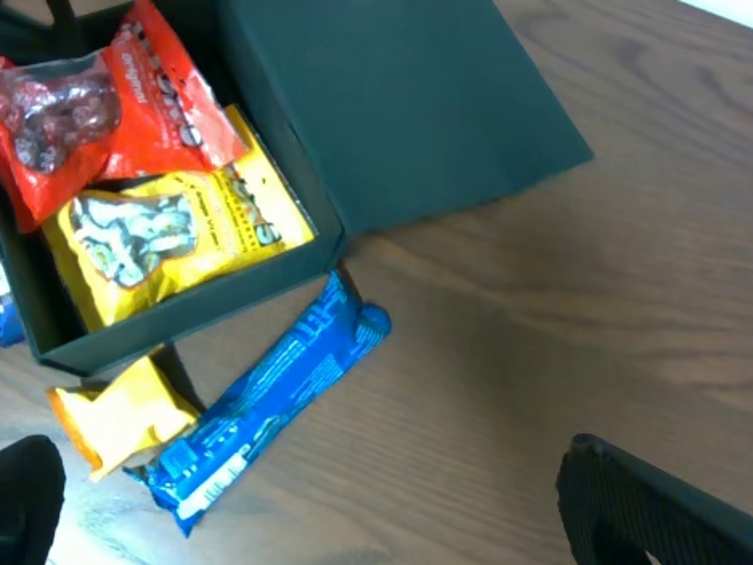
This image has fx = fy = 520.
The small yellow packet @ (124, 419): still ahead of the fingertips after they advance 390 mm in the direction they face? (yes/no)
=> No
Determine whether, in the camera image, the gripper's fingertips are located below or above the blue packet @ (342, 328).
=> Below
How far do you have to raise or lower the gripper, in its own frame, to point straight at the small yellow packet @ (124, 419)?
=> Down 126 mm
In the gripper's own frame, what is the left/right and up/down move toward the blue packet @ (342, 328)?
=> Right 22 mm, down 84 mm
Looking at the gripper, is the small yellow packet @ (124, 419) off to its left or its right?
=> Left
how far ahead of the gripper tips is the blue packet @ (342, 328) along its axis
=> 207 mm
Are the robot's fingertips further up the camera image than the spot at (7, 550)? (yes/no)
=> Yes
